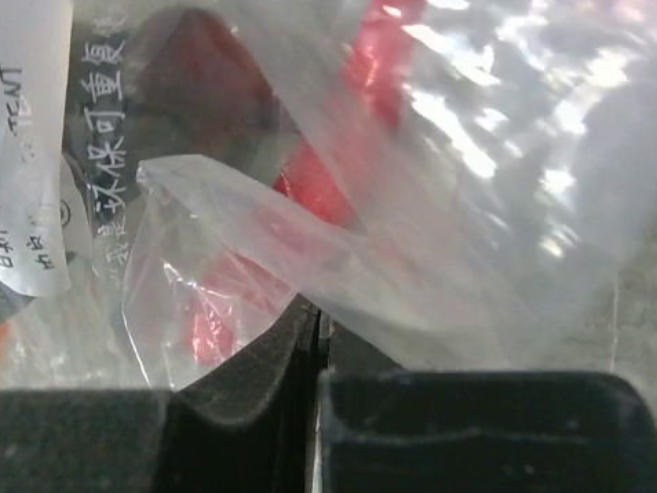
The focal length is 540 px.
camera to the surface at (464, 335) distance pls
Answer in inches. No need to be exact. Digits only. 7
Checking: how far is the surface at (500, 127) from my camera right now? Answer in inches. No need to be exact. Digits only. 7
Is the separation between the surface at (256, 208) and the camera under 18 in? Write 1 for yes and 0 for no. 1
